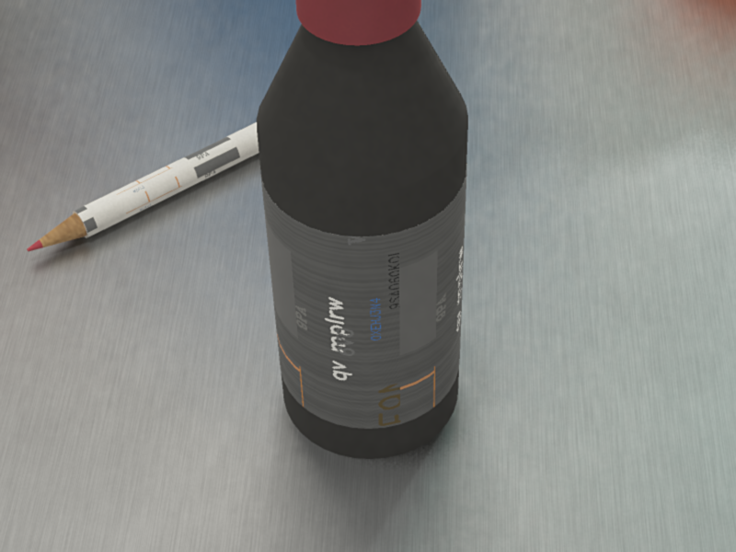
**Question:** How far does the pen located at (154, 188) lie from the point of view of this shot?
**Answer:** Somewhere near 0.512 m.

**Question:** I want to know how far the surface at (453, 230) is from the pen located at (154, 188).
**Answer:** Close to 0.157 m.

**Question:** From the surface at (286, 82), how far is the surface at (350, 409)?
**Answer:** 0.107 m

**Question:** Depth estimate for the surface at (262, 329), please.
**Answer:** Looks like 0.478 m.

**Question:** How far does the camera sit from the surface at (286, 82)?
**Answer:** About 0.363 m from the camera.

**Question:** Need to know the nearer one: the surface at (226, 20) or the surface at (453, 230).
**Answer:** the surface at (453, 230)

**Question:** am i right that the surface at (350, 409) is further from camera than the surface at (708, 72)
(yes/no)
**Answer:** no

